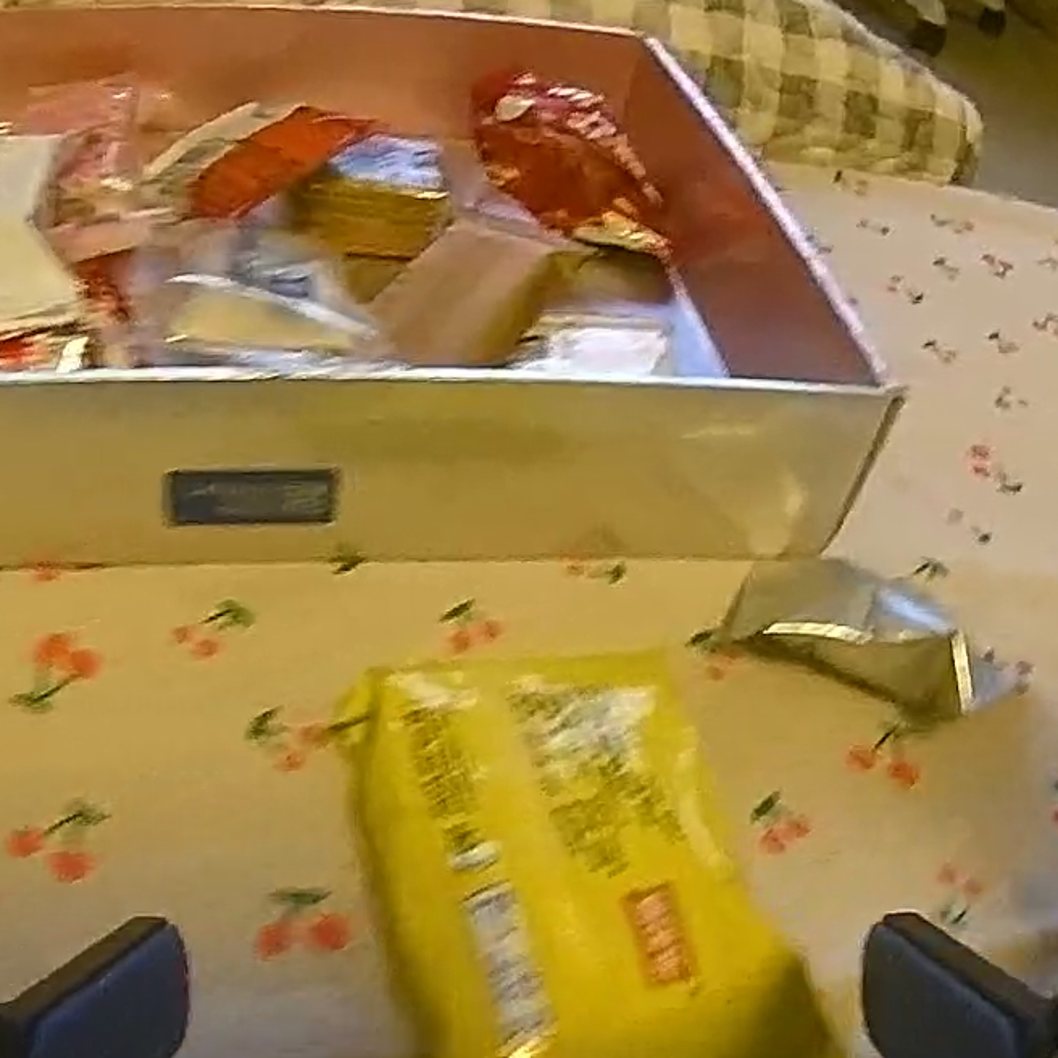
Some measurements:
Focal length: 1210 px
**Question:** If the small silver packet at (x=855, y=631) is handed over to where the yellow snack packet at (x=563, y=915) sits, which way does it travel in the image, right or left?
**Answer:** left

**Question:** From the camera's angle, does the yellow snack packet at (x=563, y=915) head right if it's pushed at the small silver packet at (x=855, y=631)?
**Answer:** yes

